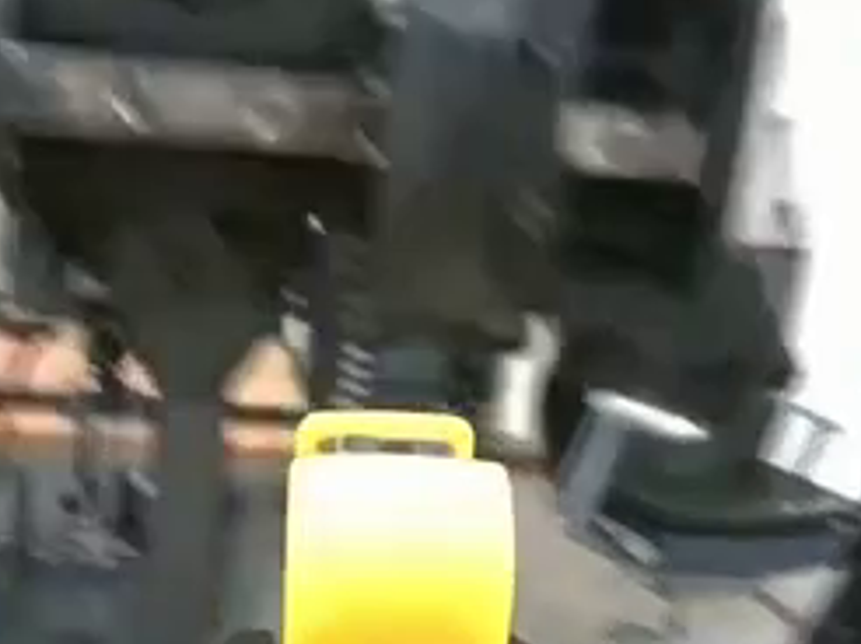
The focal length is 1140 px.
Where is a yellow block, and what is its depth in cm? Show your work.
Location: (400, 519)
Opposite edges: (285, 631), (509, 631)
Size in the image = 509 - 285 = 224 px
Physical size ~ 1.7 cm
Distance from the camera = focal length * physical size / size in the image = 1140 * 1.7 / 224 = 8.7 cm
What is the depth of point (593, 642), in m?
3.066
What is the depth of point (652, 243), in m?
0.200
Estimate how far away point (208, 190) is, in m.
0.189
